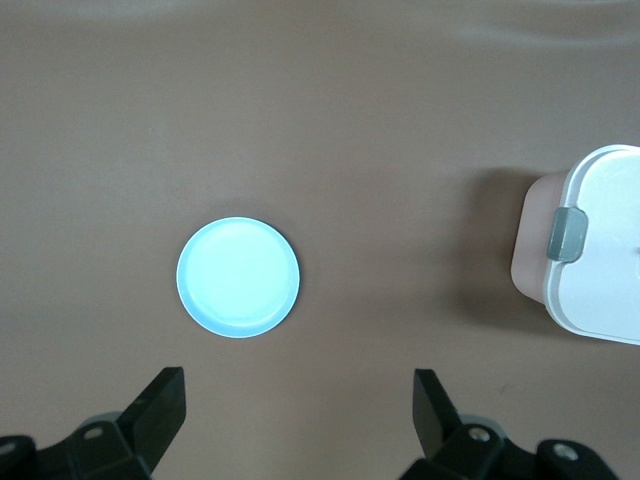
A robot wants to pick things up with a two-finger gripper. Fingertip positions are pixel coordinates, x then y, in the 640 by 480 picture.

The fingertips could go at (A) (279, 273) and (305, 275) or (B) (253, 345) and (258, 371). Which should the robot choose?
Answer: A

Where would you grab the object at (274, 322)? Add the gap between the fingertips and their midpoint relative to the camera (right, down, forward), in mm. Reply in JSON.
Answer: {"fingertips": [[251, 314], [258, 340]], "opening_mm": 43, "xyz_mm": [-107, 131, 610]}

